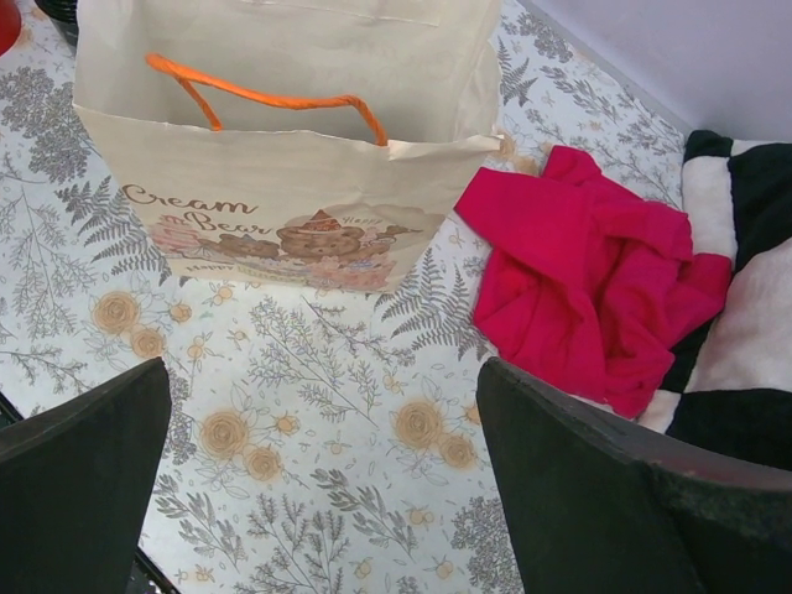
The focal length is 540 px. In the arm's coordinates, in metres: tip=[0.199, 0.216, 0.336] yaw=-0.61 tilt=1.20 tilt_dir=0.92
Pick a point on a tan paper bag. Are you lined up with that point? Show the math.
Tan paper bag: at (279, 197)
Spot straight below the gripper: (291, 444)
Offset right in the picture ≈ -0.014 m
Offset up in the picture ≈ 0.123 m
Picture right, in the arm's axes = (cos(yaw), sin(yaw)) = (cos(-0.61), sin(-0.61)) = (0.820, -0.573)
Picture up, in the arm's axes = (-sin(yaw), cos(yaw)) = (0.573, 0.820)
Move = offset right × picture right + offset up × picture up = -0.014 × (0.820, -0.573) + 0.123 × (0.573, 0.820) = (0.059, 0.109) m
New position = tip + move = (0.199, 0.216) + (0.059, 0.109) = (0.258, 0.325) m
Length of the move = √(0.059² + 0.109²) = 0.124 m
Lined up (within 0.02 m)? 0.124 ≥ 0.02, so no
